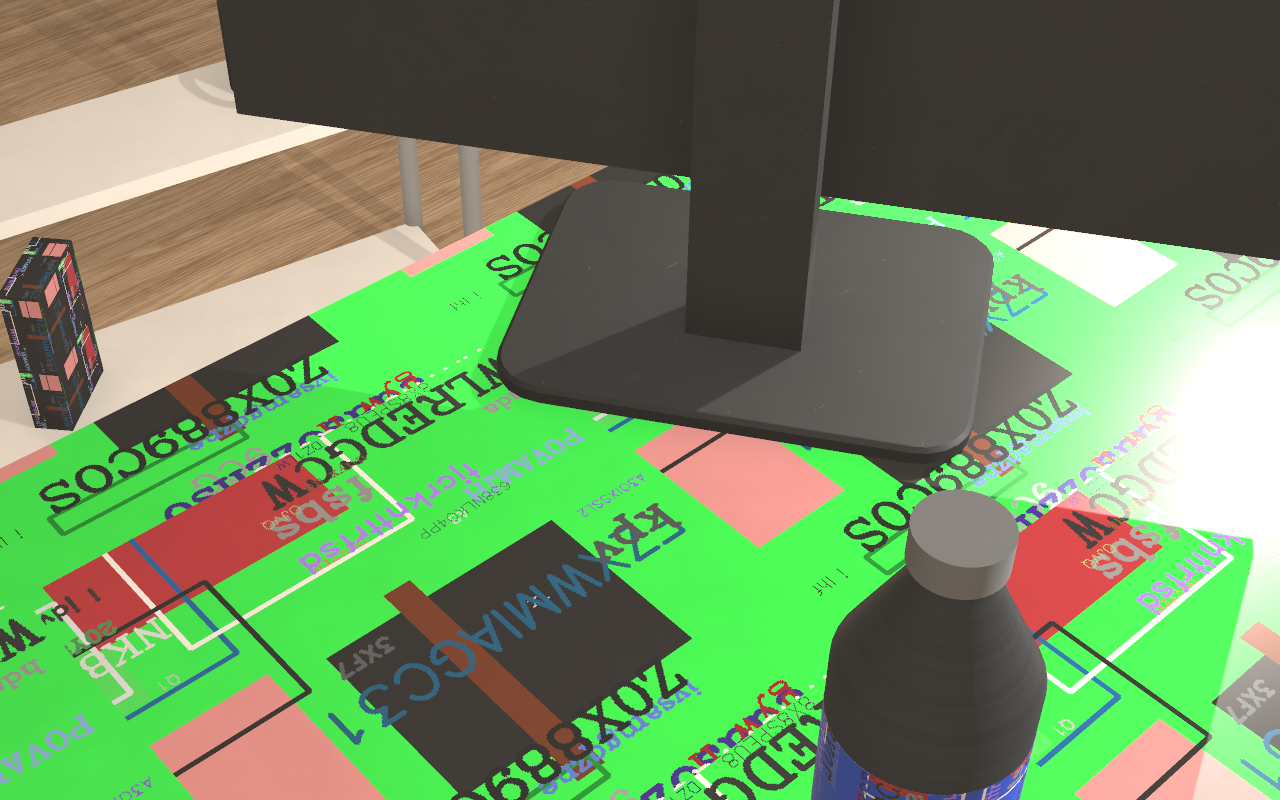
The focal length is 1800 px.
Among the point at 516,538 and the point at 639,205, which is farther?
the point at 639,205

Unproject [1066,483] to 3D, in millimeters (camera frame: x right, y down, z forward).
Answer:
(187, 37, 790)

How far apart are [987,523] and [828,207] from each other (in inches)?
18.17

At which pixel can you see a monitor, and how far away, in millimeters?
[763, 159], 773 millimeters

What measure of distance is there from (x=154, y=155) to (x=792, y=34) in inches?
42.39

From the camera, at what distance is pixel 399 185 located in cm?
213.8

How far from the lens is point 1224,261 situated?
0.910 m

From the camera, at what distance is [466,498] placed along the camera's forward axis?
778 mm

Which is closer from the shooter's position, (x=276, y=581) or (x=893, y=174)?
(x=276, y=581)

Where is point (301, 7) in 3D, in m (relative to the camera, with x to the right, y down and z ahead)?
(-0.151, -0.176, 0.807)

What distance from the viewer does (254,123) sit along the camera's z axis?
1716mm

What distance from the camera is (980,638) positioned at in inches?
19.87

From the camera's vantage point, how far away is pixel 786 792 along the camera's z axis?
66.6 cm

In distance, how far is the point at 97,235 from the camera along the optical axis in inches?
81.02

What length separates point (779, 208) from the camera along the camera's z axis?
0.788m

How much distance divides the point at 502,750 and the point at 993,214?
321 mm

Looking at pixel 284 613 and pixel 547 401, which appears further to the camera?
pixel 547 401

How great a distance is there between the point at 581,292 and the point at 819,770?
0.358 m
